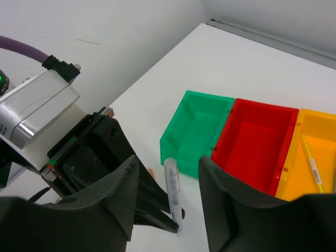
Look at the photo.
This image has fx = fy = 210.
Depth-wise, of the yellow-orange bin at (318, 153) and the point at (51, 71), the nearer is the point at (51, 71).
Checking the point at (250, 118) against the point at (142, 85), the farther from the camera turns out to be the point at (142, 85).
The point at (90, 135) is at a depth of 173 millimetres.
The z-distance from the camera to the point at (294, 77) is 497 millimetres.
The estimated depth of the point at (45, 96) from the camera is 120 millimetres.
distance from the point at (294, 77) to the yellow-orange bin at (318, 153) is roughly 201 millimetres
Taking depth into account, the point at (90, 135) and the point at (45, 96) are 59 millimetres apart.
